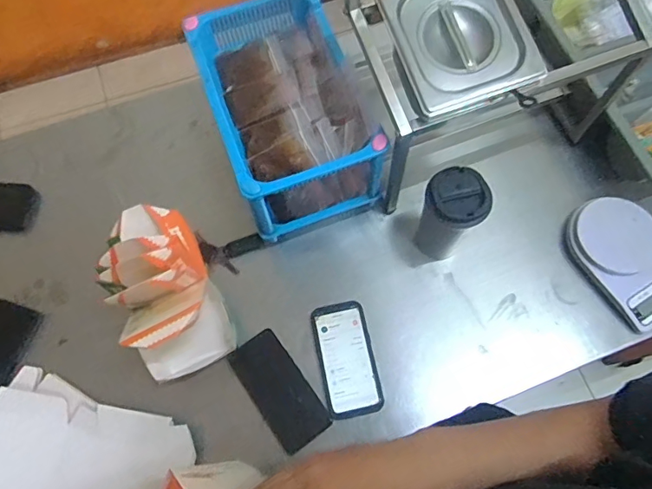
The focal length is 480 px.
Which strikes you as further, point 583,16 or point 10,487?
point 583,16

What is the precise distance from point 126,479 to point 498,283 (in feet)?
1.890

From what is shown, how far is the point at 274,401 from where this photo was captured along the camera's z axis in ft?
2.230

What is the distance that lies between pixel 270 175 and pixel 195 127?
0.897 feet

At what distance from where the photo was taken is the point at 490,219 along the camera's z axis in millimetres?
760

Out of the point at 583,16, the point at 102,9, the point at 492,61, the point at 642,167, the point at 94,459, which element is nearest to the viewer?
the point at 492,61

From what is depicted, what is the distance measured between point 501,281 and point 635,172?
26.1 centimetres

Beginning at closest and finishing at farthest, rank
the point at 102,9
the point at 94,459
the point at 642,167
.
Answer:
the point at 94,459, the point at 642,167, the point at 102,9

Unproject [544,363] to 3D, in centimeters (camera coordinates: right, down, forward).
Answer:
(30.9, 16.8, 67.5)

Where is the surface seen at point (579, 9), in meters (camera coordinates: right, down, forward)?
(0.426, -0.396, 0.801)

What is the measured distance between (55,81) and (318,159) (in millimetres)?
1709

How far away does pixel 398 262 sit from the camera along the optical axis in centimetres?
75.1

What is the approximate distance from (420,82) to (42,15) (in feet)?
5.287

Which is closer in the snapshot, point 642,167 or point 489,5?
point 489,5

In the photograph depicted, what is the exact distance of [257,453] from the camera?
659mm

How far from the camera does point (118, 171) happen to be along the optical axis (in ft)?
2.741

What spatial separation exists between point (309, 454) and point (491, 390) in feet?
0.871

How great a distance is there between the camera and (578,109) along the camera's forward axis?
77.5 cm

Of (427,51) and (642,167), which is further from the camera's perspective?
(642,167)

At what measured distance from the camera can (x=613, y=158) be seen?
0.747 metres

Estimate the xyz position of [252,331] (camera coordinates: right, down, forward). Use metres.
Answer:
(-0.110, 0.132, 0.736)

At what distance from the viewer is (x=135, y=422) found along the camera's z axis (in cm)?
65.3

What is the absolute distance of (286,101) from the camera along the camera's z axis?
27.22 inches
